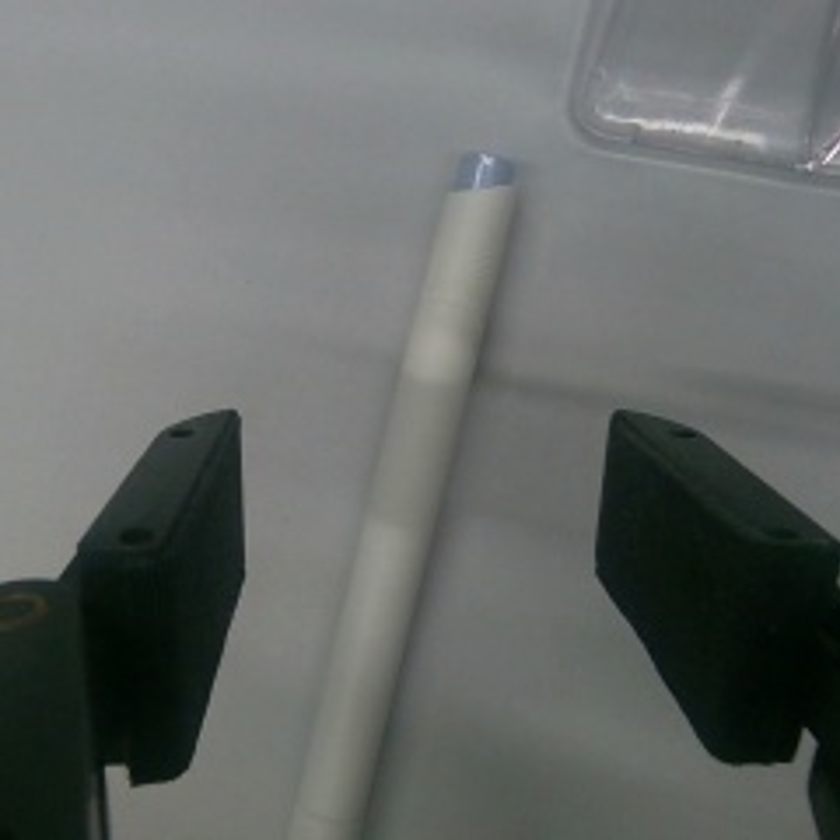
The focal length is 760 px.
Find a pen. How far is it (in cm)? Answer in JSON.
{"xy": [425, 435], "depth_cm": 13.8}
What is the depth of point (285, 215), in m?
0.149
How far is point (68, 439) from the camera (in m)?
0.153
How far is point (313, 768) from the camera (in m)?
0.136
